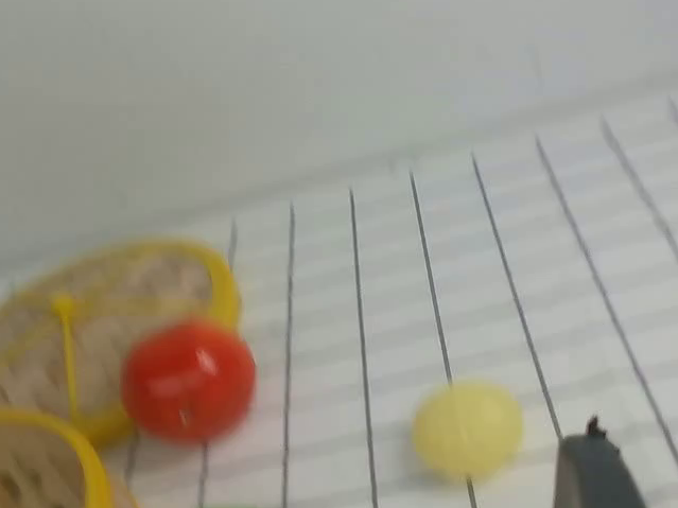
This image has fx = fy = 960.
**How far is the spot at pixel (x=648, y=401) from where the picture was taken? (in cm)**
48.0 cm.

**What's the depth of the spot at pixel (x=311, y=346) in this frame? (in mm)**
600 mm.

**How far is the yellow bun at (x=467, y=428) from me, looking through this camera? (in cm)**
45.6 cm.

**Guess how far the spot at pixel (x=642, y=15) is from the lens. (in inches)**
27.1 in.

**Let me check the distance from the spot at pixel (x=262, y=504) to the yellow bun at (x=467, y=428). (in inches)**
4.8 in.

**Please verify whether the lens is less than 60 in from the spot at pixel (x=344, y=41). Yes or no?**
Yes.

